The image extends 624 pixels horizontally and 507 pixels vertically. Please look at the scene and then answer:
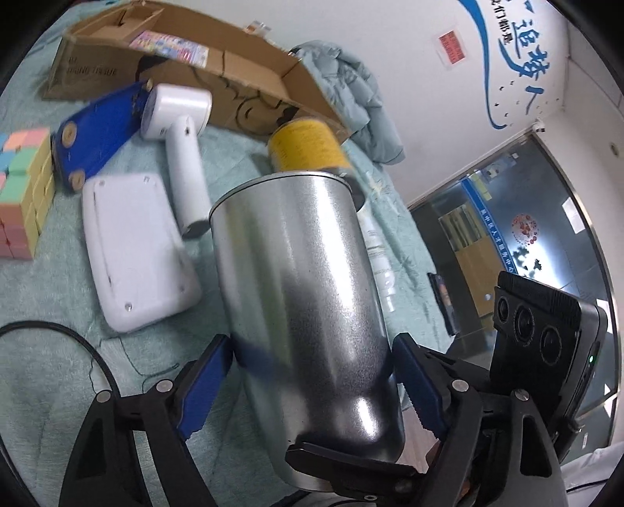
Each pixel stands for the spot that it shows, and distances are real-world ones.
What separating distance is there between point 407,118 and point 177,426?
1720 millimetres

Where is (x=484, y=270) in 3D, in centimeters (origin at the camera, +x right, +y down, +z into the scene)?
(172.4, -0.6, 195.2)

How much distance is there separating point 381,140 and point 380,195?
0.684 feet

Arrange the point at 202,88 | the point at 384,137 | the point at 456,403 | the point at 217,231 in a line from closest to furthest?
the point at 456,403
the point at 217,231
the point at 202,88
the point at 384,137

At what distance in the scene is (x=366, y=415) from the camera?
0.09 m

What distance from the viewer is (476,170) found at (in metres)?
1.93

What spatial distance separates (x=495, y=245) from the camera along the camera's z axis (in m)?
1.86

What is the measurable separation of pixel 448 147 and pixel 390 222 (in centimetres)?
174.4

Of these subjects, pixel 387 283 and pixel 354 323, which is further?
pixel 387 283

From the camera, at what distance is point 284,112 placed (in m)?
0.26

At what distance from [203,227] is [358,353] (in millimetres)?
142

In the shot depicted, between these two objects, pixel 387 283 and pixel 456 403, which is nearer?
pixel 456 403

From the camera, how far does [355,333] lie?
3.76 inches

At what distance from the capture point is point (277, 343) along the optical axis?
0.307 feet

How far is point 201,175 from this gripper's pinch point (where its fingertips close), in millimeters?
146

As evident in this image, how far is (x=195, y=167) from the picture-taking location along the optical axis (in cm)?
16.3

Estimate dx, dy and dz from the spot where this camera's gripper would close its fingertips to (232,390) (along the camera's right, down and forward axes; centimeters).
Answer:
(-5.3, 4.6, 1.1)

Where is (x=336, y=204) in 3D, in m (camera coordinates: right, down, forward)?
(0.011, -0.031, 0.108)

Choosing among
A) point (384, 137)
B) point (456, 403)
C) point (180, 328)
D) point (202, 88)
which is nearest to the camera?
point (456, 403)

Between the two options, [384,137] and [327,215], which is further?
[384,137]

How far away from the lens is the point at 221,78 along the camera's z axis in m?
0.18

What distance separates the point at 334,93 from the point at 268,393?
67.6 centimetres

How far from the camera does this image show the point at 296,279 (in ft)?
0.31

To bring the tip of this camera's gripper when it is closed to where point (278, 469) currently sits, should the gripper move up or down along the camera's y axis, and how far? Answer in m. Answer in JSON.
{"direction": "down", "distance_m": 0.071}

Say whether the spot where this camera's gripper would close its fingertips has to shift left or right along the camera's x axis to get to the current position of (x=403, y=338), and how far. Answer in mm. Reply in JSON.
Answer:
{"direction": "right", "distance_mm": 43}

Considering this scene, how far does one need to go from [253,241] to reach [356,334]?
0.06 meters

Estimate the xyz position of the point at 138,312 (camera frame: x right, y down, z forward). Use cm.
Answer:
(-9.6, 2.3, 10.7)
